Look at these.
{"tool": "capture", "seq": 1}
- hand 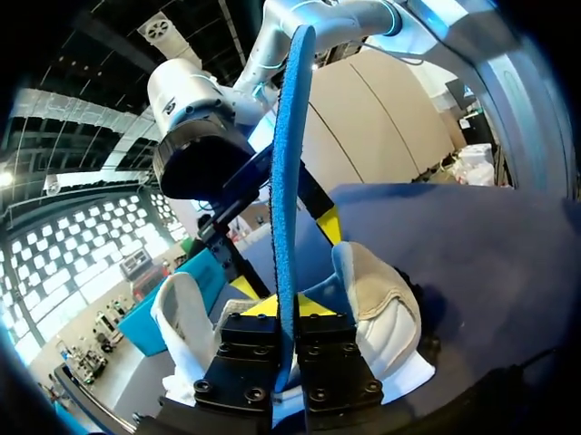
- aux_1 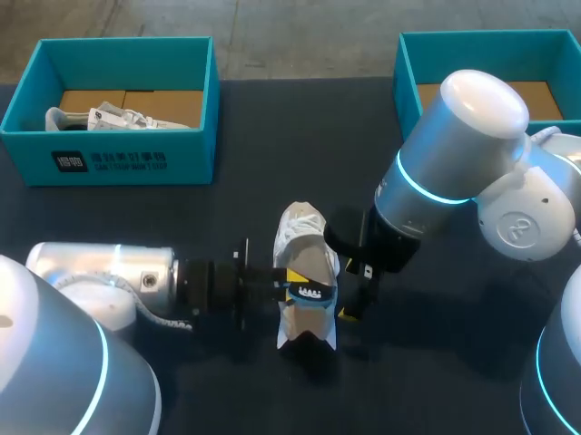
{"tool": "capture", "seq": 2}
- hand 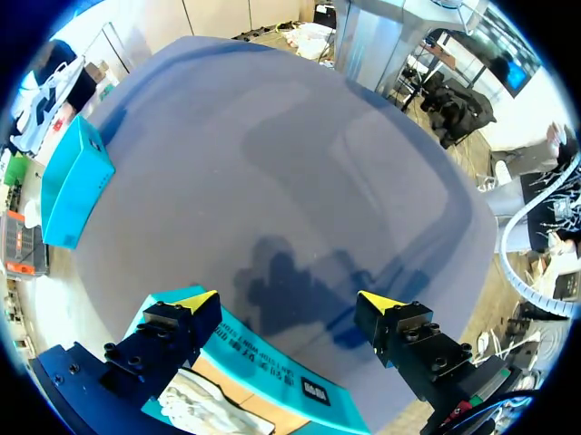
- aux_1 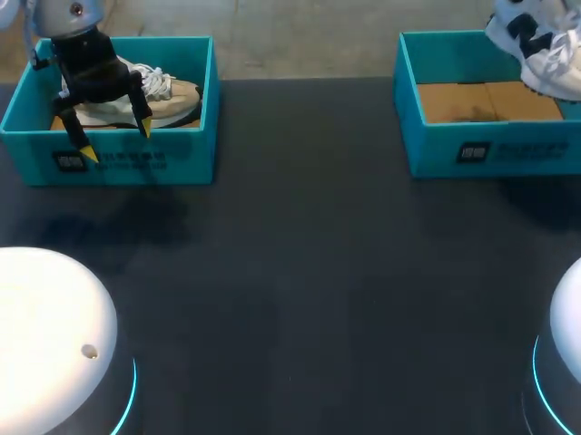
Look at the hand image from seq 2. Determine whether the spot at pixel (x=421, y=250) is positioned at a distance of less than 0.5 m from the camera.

Yes.

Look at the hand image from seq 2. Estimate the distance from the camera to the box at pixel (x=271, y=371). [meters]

Its depth is about 0.20 m.

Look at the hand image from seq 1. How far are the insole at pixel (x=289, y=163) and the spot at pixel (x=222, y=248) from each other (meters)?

0.14 m

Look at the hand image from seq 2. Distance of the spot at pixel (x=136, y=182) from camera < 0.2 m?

No.

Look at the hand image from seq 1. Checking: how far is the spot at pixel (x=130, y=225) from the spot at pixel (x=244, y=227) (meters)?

About 5.59 m.

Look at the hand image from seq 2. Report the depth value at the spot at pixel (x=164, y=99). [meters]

The camera is 0.41 m from the spot at pixel (x=164, y=99).

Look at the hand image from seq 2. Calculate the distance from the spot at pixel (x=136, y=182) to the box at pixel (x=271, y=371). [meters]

That's roughly 0.47 m.

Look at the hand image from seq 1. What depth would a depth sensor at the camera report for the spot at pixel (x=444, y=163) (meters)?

Roughly 1.92 m from the viewpoint.

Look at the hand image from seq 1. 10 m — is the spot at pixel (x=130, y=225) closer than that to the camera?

Yes.

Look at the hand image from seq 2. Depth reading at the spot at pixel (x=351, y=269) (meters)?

The camera is 0.32 m from the spot at pixel (x=351, y=269).

